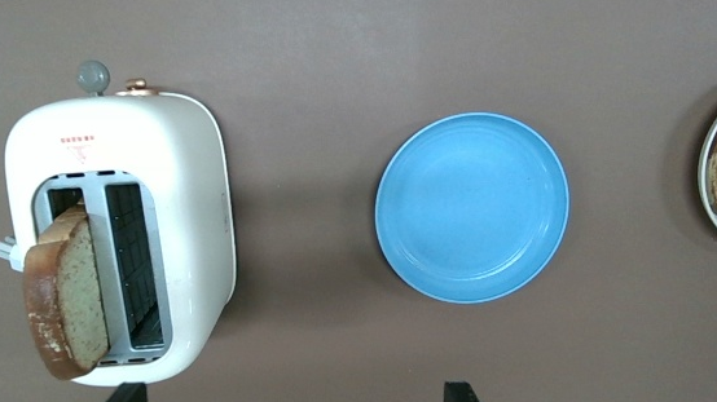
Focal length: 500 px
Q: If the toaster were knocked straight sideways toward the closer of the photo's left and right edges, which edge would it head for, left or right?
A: left
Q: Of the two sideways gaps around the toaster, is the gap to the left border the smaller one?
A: yes
